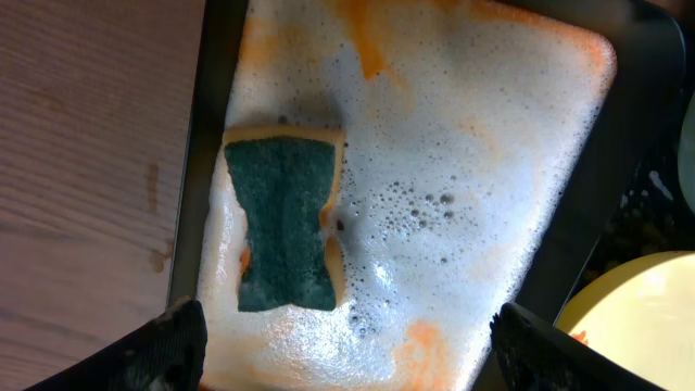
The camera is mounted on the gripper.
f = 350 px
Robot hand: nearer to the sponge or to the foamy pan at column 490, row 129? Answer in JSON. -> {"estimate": "sponge"}
